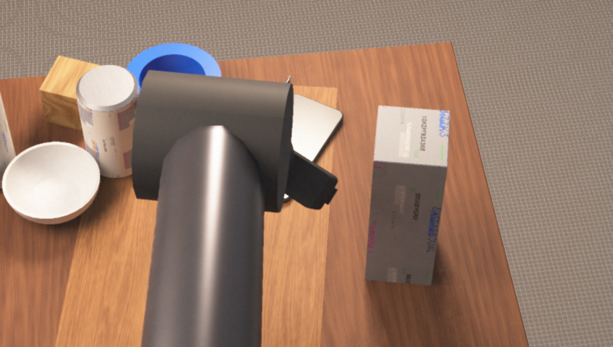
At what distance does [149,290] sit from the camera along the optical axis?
3.211ft

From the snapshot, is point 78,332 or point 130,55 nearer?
point 78,332

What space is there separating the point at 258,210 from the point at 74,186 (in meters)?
0.544

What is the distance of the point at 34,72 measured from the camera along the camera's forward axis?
2920 millimetres

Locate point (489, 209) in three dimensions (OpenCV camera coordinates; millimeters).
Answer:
(201, 39, 1539)

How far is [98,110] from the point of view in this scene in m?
1.466

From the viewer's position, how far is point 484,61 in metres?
2.951

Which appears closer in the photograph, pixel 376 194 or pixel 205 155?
pixel 205 155

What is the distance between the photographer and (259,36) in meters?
2.990

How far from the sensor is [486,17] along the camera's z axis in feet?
9.942

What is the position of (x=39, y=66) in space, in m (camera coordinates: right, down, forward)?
(-0.559, -0.225, 2.932)

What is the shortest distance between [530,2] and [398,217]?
176.9cm

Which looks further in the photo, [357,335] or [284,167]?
[357,335]

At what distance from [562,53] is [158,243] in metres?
2.081

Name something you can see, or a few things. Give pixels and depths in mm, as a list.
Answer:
- box (407, 194): 1357 mm
- can (108, 117): 1474 mm

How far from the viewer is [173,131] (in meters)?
1.097

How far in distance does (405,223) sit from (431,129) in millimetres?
105

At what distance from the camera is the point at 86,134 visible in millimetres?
1514
